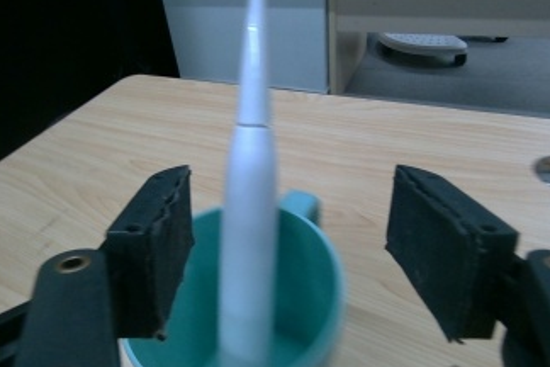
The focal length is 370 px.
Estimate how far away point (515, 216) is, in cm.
27.3
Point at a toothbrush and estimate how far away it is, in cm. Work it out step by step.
Pixel: (252, 220)
Edges: (228, 167), (275, 169)
Size in the image = √((275 − 228)² + (169 − 167)²) = 47 px
Physical size ≈ 2.0 cm
Distance from the camera = focal length × physical size / size in the image = 370 × 2.0 / 47 = 15.7 cm
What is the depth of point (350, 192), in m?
0.314
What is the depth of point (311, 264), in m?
0.172
